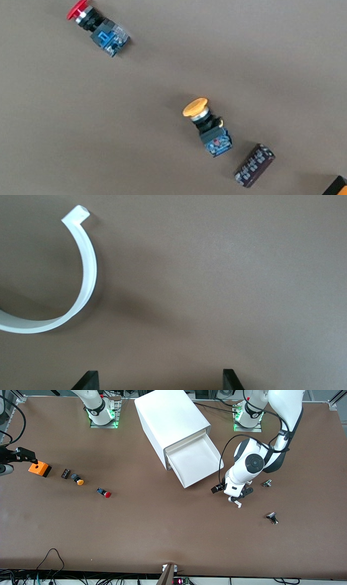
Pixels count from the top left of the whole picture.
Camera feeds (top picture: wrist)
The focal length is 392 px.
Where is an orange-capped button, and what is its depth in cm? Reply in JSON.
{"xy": [207, 122], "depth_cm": 54.1}
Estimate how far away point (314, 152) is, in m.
0.579
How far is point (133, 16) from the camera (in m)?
0.529
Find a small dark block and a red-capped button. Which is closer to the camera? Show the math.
Small dark block: at (255, 165), depth ≈ 55.8 cm
Red-capped button: at (95, 29), depth ≈ 50.6 cm
Comparison: 50.6 < 55.8
Answer: red-capped button
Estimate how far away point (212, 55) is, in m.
0.541
